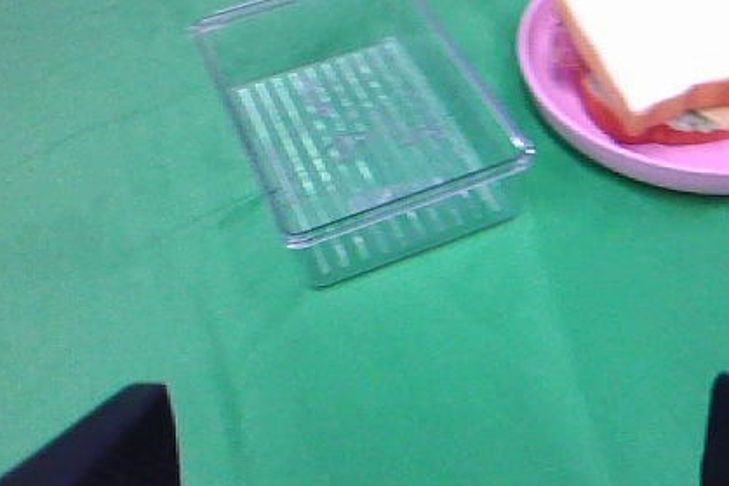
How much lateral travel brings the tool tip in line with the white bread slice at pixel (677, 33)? right: 13.8 centimetres
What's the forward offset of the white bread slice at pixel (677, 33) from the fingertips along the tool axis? 37.6 centimetres
